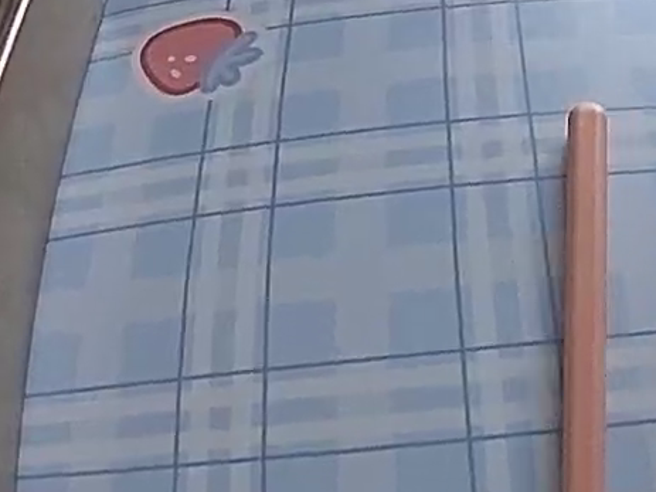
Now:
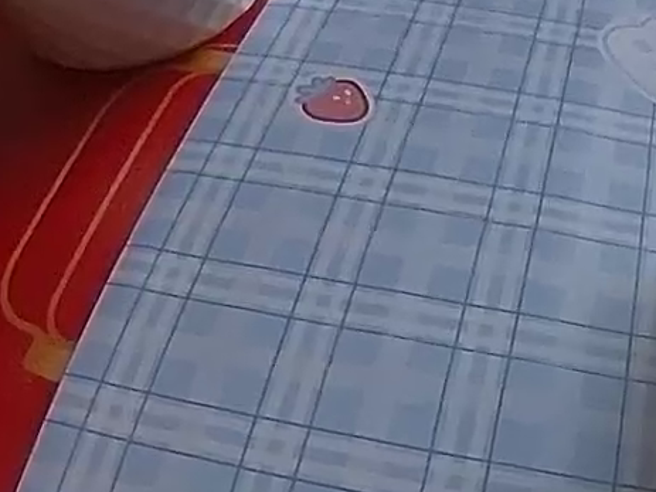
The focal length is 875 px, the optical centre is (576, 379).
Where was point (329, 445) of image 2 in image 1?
out of view
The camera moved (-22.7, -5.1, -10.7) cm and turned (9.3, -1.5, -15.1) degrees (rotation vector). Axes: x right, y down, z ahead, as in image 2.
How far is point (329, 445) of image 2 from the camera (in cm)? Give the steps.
In image 1: out of view, so can't triangulate
Depth: about 23.4 cm
